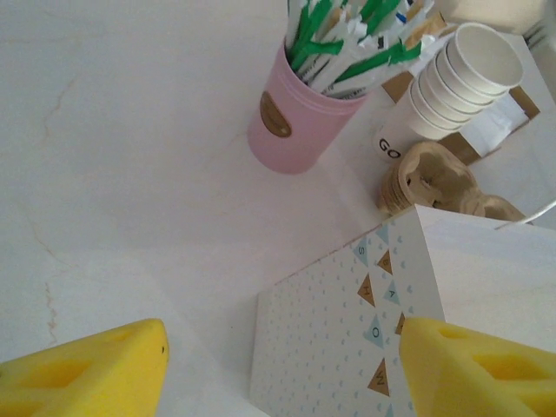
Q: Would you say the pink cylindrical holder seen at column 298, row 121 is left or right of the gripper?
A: I'd say right.
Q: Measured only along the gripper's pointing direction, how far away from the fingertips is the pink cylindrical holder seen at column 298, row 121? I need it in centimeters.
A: Approximately 29.0cm.
